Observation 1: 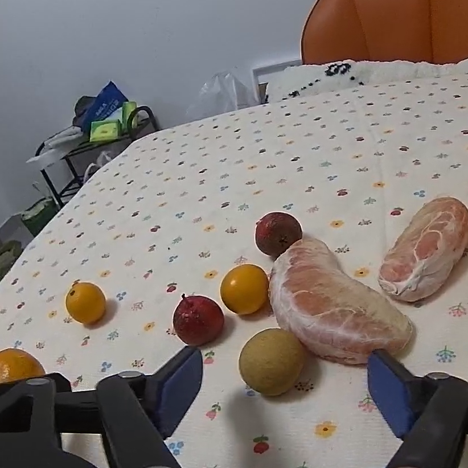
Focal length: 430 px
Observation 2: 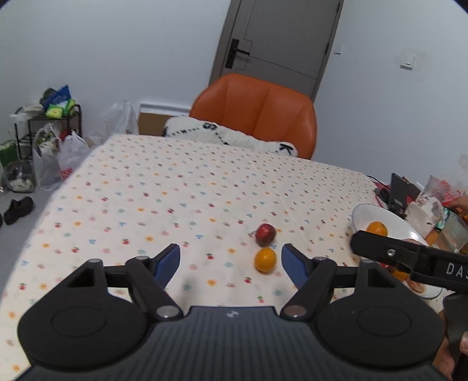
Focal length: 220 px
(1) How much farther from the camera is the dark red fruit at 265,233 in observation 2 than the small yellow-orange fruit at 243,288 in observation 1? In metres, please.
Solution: 0.037
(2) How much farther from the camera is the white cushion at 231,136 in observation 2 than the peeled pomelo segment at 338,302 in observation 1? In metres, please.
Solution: 0.559
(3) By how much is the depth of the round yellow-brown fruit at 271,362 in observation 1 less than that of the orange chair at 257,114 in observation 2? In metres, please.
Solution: 0.650
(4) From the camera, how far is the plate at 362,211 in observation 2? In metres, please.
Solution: 0.320
